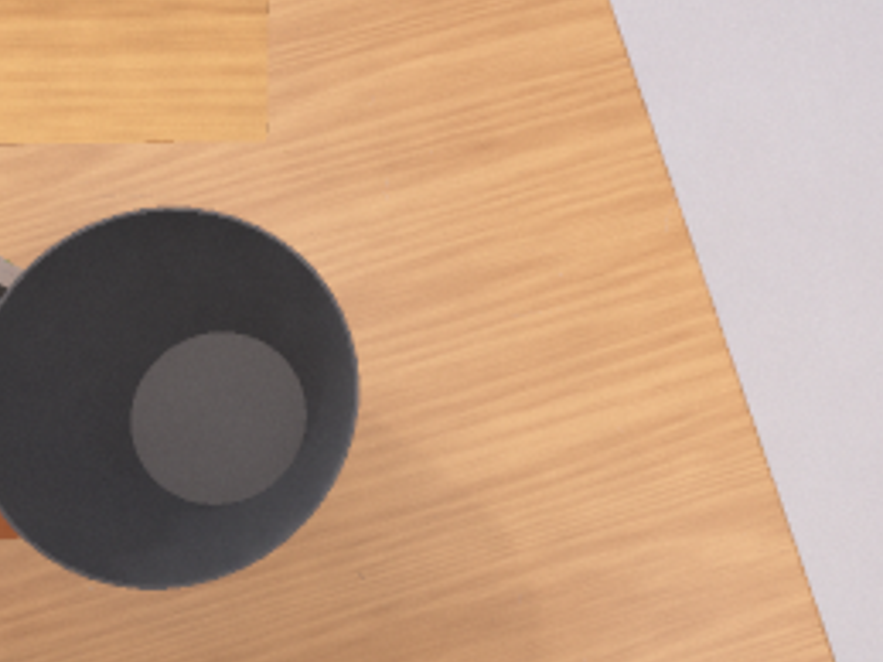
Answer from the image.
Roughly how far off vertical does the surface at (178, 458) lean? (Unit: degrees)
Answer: 90°
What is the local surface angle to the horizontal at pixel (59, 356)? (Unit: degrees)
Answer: 64°
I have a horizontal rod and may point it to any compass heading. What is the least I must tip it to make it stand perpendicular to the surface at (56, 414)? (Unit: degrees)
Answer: 27°
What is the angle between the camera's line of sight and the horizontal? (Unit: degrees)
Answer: 76°
